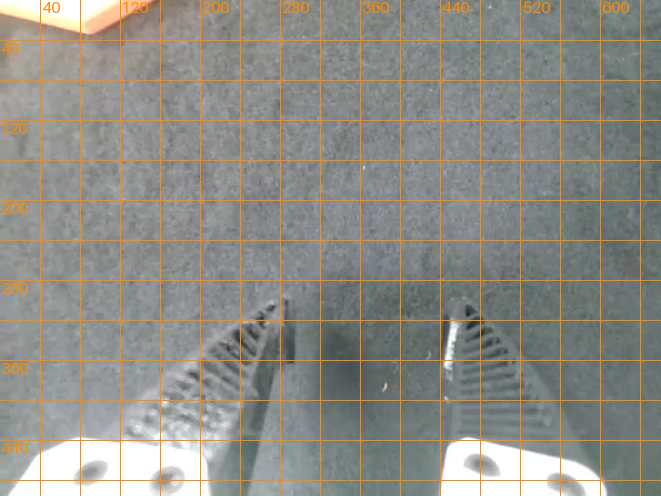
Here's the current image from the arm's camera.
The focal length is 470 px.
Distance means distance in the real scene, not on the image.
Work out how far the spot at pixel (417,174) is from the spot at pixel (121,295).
It's about 92 mm.
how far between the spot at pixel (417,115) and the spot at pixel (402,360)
Best guess: 70 mm.
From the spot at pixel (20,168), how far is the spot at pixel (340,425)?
About 121 mm.
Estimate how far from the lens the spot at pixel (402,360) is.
133 mm or so.
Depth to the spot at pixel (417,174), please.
It's 134 mm away.
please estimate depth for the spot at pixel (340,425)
Roughly 133 mm from the viewpoint.
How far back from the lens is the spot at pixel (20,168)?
Roughly 141 mm from the viewpoint.
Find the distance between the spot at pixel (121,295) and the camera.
Roughly 136 mm from the viewpoint.
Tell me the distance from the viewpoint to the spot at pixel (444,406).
132 mm.
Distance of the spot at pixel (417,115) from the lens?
Around 135 mm.
